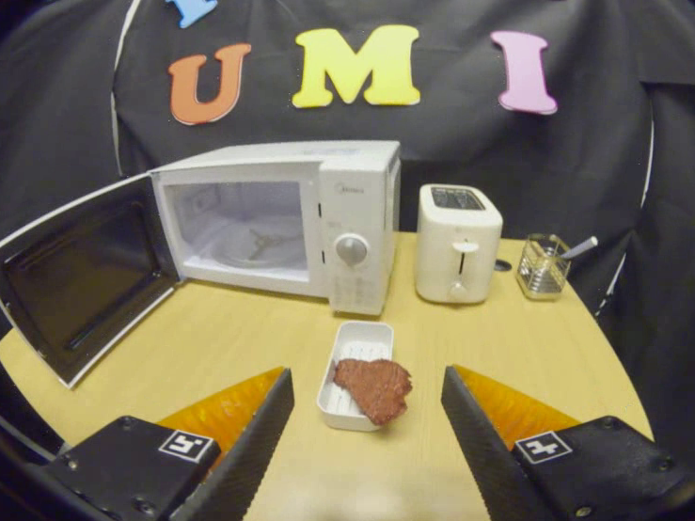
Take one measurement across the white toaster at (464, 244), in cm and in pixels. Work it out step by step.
Actual size ≈ 12.6 cm
Opposite edges: (417, 242), (496, 246)
Size in the image = √((496 − 417)² + (246 − 242)²) = 79 px
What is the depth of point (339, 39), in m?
0.661
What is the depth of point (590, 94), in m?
0.551
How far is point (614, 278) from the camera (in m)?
0.809
